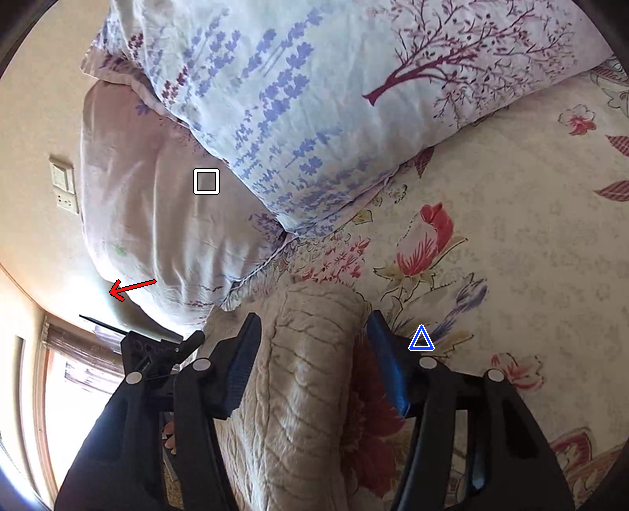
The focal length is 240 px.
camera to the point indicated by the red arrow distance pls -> 74.8 cm
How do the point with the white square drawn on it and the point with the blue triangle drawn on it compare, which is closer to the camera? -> the point with the blue triangle drawn on it
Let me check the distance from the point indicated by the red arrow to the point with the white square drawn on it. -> 93.9 cm
